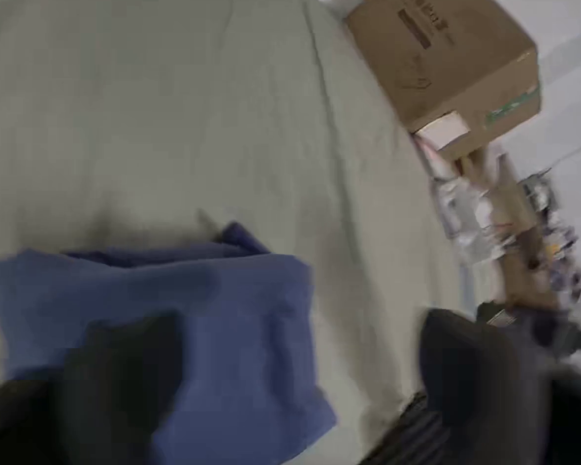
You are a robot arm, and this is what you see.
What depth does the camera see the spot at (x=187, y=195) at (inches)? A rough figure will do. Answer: Around 9 in.
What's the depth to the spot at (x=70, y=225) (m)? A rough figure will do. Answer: Around 0.16 m.
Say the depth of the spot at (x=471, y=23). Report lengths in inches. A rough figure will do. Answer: Around 22 in.
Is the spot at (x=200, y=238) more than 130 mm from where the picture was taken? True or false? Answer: True.
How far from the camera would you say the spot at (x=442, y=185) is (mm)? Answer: Around 719 mm.
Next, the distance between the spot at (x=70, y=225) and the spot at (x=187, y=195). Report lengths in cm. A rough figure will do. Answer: Around 10 cm.
